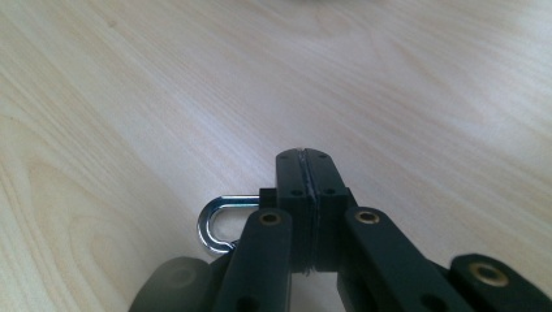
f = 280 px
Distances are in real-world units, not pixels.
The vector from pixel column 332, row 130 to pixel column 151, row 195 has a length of 0.091 meters.
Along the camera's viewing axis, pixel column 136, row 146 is 0.137 meters out.
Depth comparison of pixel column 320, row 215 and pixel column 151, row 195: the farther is pixel column 151, row 195.
